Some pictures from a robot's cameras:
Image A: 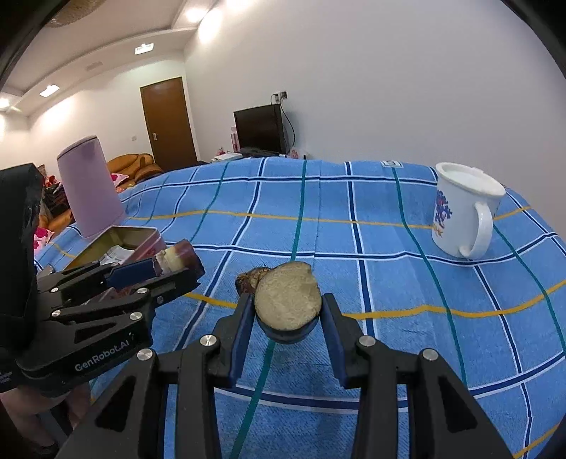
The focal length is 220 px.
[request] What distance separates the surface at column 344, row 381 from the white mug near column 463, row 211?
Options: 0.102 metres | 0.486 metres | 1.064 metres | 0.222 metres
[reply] 0.222 metres
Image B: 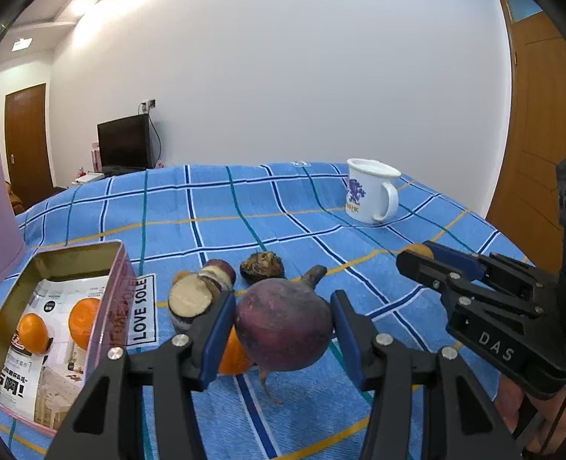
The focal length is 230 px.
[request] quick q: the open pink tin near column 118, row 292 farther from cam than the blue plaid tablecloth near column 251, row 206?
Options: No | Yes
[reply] No
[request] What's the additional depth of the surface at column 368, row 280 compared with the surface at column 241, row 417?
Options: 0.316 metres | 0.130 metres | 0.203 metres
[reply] 0.130 metres
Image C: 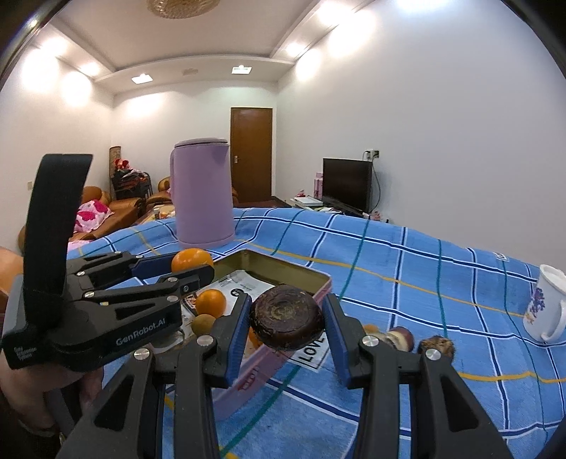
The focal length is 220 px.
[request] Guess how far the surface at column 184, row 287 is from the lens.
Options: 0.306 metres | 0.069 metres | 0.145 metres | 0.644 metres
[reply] 0.145 metres
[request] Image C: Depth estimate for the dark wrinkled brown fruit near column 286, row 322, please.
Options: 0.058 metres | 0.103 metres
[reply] 0.103 metres
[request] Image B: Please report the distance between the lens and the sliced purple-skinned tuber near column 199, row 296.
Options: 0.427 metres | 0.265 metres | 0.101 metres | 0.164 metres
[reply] 0.164 metres
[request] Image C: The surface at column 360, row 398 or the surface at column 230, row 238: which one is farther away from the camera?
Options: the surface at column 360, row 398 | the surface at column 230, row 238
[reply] the surface at column 230, row 238
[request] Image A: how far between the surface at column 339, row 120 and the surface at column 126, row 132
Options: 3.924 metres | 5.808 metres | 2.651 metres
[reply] 3.924 metres
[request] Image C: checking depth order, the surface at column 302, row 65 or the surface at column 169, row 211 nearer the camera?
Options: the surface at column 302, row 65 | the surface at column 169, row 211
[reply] the surface at column 169, row 211
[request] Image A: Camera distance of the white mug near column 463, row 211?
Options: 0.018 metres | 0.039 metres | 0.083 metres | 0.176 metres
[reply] 0.176 metres
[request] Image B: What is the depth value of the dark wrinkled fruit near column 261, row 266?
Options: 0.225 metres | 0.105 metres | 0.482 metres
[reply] 0.225 metres
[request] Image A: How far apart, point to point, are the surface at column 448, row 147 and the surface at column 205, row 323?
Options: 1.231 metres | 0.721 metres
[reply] 1.231 metres
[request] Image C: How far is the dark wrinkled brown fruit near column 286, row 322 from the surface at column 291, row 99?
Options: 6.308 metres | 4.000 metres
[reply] 4.000 metres
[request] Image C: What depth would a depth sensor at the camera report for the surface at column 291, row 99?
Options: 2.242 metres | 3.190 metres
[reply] 3.190 metres
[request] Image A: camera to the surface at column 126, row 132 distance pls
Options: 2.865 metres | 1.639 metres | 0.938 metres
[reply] 2.865 metres
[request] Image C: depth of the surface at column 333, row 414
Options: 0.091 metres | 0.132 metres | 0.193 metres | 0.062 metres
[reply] 0.132 metres
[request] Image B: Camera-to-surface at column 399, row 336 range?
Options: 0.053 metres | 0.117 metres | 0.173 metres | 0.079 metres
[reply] 0.173 metres
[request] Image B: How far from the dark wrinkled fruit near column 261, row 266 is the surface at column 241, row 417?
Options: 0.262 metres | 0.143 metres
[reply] 0.143 metres
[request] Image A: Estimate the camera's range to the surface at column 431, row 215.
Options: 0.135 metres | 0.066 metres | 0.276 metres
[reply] 0.276 metres
